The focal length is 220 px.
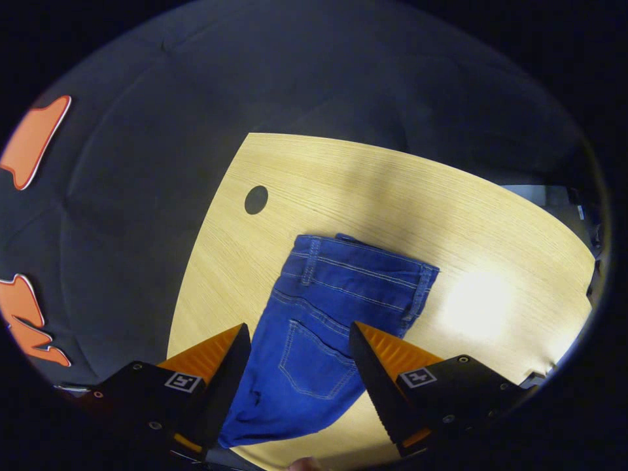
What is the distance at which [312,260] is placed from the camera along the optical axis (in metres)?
0.256

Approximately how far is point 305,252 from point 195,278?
1.038ft

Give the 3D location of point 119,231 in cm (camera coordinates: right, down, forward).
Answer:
(-36.5, -1.3, 26.8)

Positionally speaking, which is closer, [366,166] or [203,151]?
[366,166]

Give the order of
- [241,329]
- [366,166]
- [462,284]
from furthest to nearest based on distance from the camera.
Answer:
1. [366,166]
2. [462,284]
3. [241,329]

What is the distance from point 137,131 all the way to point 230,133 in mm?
211

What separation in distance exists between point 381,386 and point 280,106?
1.731 ft

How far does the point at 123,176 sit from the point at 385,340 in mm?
440

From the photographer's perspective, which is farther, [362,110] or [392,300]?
[362,110]

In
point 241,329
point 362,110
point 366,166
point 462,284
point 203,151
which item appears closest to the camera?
point 241,329

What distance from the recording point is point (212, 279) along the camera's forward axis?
380 mm

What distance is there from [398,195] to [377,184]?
32 millimetres

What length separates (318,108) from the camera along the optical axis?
420 millimetres

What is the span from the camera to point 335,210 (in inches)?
10.75

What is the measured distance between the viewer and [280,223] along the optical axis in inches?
12.46

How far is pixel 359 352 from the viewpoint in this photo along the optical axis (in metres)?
0.111

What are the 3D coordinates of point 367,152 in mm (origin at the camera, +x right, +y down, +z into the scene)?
(78, -131, 265)

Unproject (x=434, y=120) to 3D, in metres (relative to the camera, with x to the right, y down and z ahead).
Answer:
(0.393, -0.413, 0.486)

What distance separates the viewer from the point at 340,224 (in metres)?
0.266

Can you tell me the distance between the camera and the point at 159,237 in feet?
1.165

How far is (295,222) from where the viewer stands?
11.89 inches

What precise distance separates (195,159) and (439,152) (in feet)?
2.220

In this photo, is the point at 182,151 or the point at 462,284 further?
the point at 182,151
